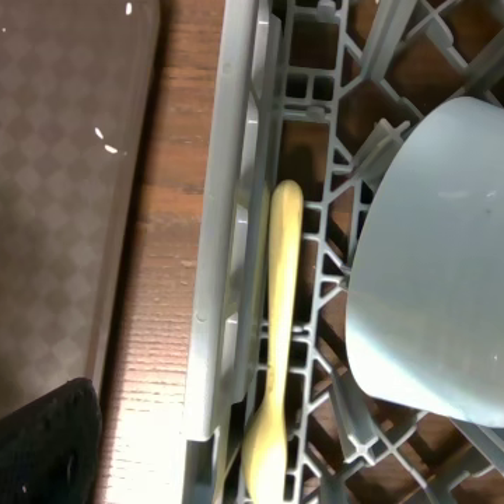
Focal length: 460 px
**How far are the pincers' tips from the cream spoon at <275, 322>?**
0.120 meters

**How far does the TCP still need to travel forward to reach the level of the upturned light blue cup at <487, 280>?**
0.034 meters

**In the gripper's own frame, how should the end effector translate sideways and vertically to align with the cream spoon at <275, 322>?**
0.012 meters left and 0.049 meters down

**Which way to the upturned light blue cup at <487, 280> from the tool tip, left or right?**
right

